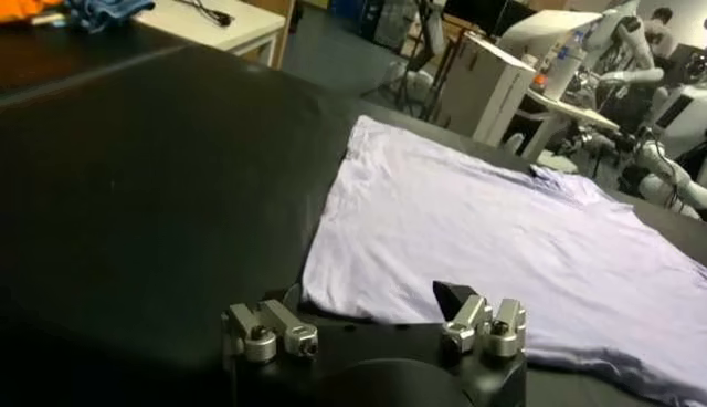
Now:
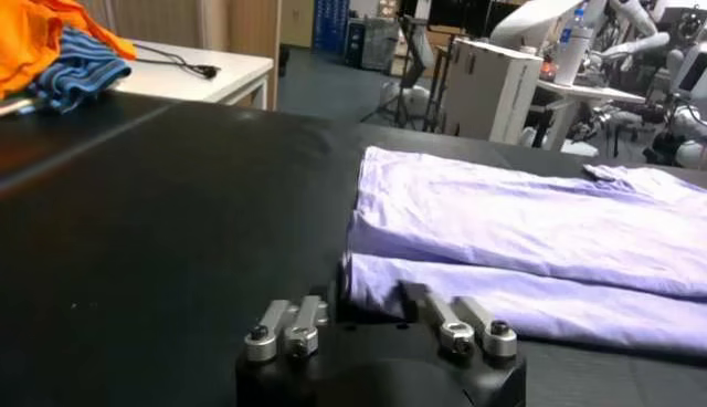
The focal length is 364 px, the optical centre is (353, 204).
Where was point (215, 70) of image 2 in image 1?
[230, 18]
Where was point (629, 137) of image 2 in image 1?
[611, 162]
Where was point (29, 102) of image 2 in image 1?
[62, 17]
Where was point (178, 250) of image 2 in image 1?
[186, 164]
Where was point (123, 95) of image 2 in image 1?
[143, 27]
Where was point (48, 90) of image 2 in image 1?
[80, 9]
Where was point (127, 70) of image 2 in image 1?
[152, 4]
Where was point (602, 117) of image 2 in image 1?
[584, 137]
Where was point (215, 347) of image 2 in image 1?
[209, 230]
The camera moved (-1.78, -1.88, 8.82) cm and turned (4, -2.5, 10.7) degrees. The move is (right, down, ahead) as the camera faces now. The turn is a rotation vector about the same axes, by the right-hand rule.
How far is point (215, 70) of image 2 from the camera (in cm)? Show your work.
In image 1: (230, 18)
Lens distortion: small
Without the rotation = (230, 18) rotated by (-4, 2.5, -10.7) degrees = (222, 74)
Disparity in x = 222 - 215 = 7 px, too small to triangulate
Estimated depth ≈ 80.7 cm
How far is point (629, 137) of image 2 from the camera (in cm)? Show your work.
In image 1: (611, 162)
Lens distortion: small
Without the rotation = (611, 162) rotated by (-4, 2.5, -10.7) degrees = (622, 137)
Disparity in x = 622 - 629 = -7 px, too small to triangulate
Estimated depth ≈ 398.5 cm
